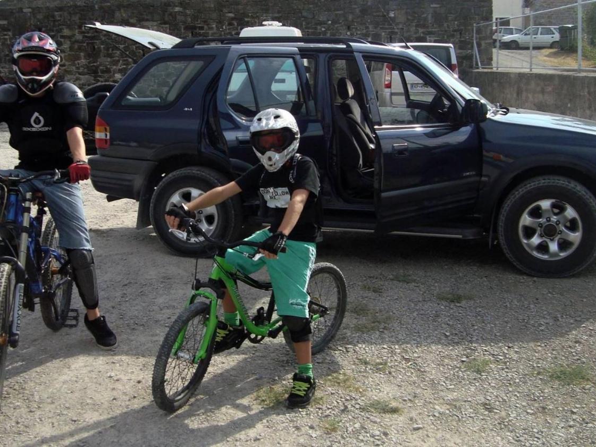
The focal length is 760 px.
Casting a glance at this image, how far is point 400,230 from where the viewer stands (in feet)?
20.9

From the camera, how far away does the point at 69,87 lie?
15.1 ft

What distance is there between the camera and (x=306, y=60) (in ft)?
22.2

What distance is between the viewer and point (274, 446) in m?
3.66

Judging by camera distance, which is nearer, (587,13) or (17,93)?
(17,93)

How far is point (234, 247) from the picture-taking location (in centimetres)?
405

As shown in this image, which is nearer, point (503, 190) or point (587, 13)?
point (503, 190)

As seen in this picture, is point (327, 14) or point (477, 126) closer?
point (477, 126)

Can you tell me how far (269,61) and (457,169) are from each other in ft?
6.39

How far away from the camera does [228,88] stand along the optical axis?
22.3 ft

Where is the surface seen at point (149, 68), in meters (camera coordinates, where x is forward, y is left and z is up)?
(7.05, 1.39, 1.45)

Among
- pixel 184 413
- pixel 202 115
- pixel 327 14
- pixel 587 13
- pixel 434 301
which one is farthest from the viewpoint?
pixel 327 14

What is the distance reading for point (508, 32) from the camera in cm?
2031

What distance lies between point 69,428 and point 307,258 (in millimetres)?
1520

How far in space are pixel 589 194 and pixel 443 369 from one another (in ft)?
7.96

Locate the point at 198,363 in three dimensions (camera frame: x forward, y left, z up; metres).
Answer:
(4.01, 0.53, -0.75)

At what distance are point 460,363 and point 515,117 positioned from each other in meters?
2.83

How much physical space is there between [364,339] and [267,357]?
0.70 metres

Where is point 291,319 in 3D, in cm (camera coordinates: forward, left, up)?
(410, 3, -52)

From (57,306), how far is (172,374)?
1481mm

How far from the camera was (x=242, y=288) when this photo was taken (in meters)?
5.97

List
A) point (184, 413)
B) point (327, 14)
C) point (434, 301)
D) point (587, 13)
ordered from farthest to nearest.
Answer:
point (327, 14) → point (587, 13) → point (434, 301) → point (184, 413)

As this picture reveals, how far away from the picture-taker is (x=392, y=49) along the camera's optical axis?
6698mm
